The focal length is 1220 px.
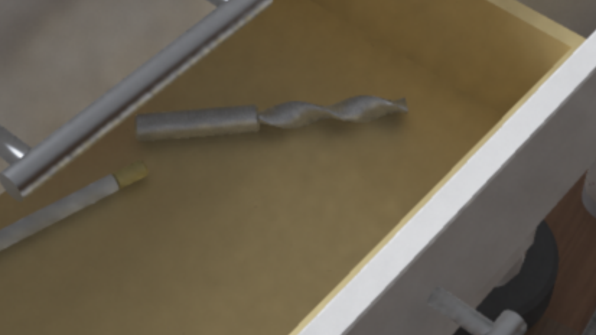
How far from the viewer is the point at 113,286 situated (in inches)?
20.14

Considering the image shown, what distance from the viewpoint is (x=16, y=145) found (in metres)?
0.384

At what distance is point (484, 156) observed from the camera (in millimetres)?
448

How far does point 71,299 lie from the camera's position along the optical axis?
20.01 inches

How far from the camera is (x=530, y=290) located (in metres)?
0.799

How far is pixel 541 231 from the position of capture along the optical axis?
828 millimetres

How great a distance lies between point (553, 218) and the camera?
0.880m

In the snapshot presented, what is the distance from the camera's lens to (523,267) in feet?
2.659
